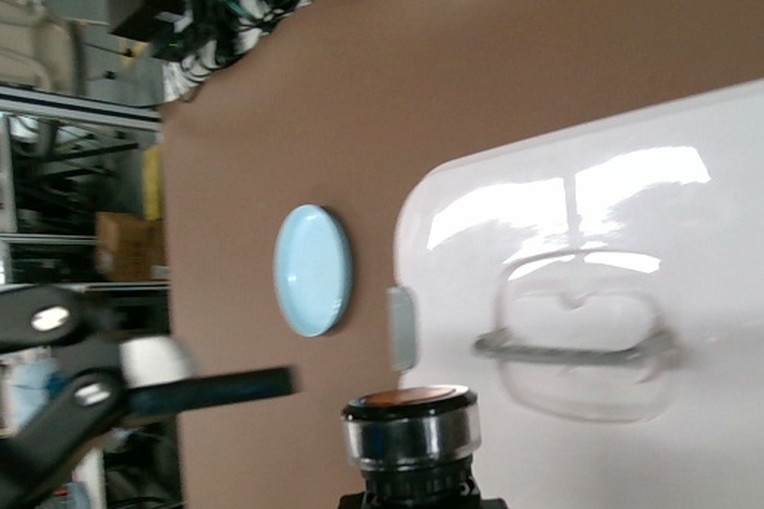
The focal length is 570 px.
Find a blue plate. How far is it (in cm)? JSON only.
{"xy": [311, 250], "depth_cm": 80.6}
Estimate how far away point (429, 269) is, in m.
0.413
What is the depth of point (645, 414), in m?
0.299
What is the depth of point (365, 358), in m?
0.743
